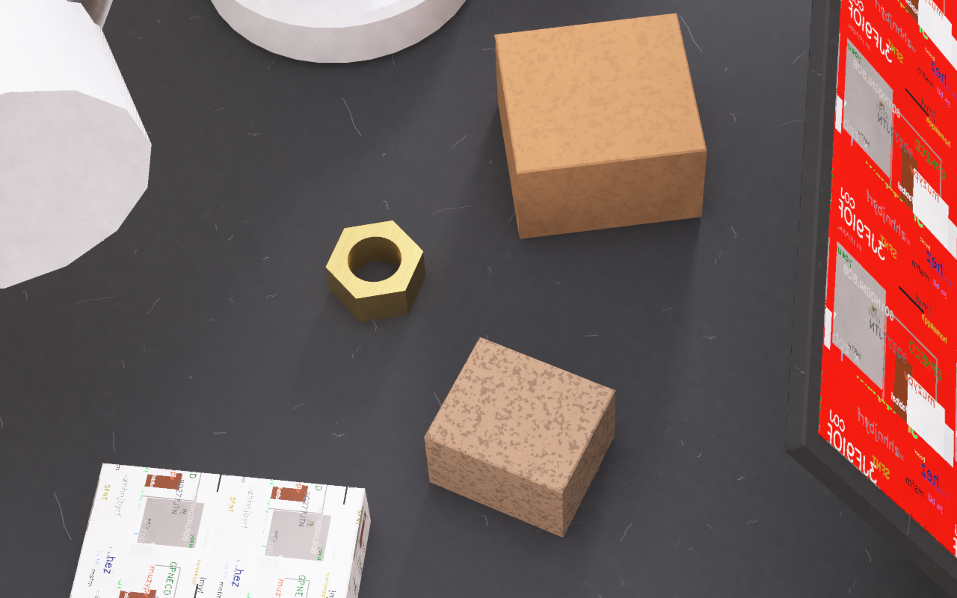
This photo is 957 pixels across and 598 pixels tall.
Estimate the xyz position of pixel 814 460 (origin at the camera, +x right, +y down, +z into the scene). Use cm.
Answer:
(11.5, 5.5, 75.5)

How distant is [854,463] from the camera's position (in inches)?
30.42

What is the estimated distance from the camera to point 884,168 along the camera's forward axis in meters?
0.85

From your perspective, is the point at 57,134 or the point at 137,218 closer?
the point at 57,134

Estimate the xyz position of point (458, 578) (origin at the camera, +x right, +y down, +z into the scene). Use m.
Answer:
(-0.008, 0.118, 0.931)

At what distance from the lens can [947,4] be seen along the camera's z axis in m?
0.95

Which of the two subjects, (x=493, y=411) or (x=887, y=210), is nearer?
(x=887, y=210)

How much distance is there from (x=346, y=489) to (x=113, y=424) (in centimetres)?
12.3

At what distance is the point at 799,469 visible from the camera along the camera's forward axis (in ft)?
3.12

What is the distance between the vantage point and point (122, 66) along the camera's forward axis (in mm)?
1084

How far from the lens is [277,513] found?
3.002ft

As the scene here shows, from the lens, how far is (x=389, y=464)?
3.153 feet

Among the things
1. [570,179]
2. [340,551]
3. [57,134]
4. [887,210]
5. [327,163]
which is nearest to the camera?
[57,134]

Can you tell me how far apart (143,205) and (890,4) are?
1.192ft

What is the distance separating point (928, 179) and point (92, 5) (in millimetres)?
336

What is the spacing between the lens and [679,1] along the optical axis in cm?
109.3

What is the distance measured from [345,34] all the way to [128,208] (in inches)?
10.57
